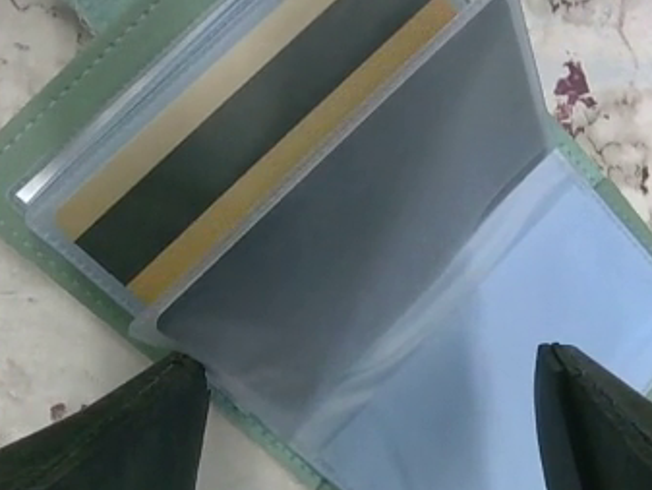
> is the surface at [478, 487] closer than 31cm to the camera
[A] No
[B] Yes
[B] Yes
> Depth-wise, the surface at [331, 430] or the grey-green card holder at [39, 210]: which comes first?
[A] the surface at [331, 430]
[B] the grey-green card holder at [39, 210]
[B] the grey-green card holder at [39, 210]
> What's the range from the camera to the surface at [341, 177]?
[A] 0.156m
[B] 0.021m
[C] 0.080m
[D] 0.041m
[A] 0.156m
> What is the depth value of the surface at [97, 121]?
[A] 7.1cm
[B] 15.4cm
[B] 15.4cm
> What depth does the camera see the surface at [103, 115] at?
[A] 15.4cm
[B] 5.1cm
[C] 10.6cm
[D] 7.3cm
[A] 15.4cm
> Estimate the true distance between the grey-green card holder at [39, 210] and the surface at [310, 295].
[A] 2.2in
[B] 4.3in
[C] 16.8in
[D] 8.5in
[A] 2.2in
